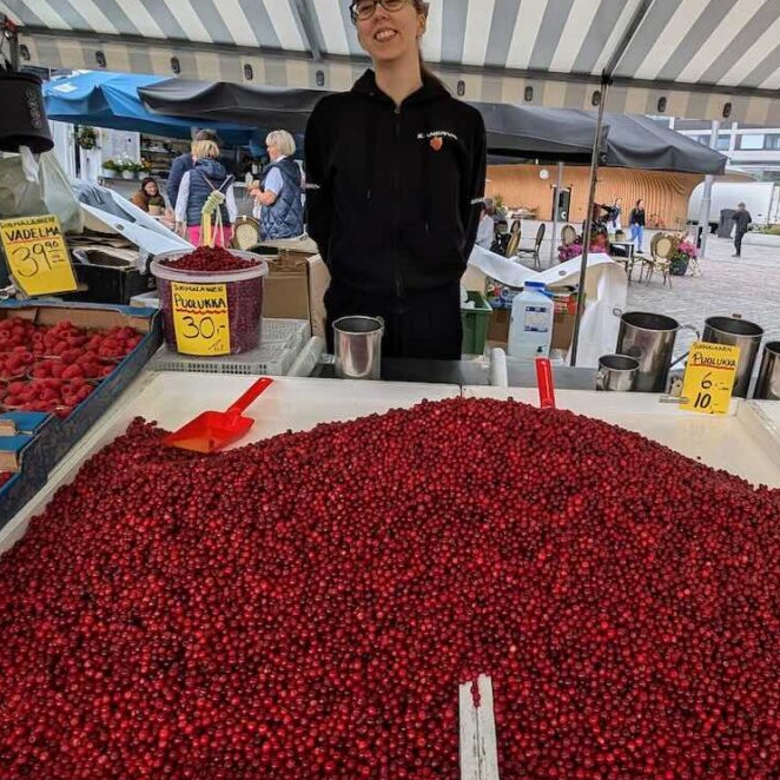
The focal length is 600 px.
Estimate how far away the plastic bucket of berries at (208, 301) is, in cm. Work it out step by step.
Endpoints: (151, 270), (267, 270)
Physical size ~ 29.3 cm
Apparent size = 267 - 151 = 116 px
Depth = focal length * physical size / apparent size = 600 * 29.3 / 116 = 151.6 cm
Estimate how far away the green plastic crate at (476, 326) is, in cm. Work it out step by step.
Endpoints: (476, 290), (476, 355)
Physical size ~ 40.9 cm
Apparent size = 355 - 290 = 65 px
Depth = focal length * physical size / apparent size = 600 * 40.9 / 65 = 377.5 cm
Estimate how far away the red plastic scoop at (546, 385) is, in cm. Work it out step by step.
Endpoints: (542, 356), (548, 408)
Physical size ~ 12.4 cm
Apparent size = sqrt((548 - 542)**2 + (408 - 356)**2) = 52 px
Depth = focal length * physical size / apparent size = 600 * 12.4 / 52 = 143.1 cm
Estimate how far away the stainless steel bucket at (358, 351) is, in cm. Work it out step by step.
Endpoints: (358, 315), (358, 379)
Physical size ~ 16.8 cm
Apparent size = 379 - 315 = 64 px
Depth = focal length * physical size / apparent size = 600 * 16.8 / 64 = 157.5 cm
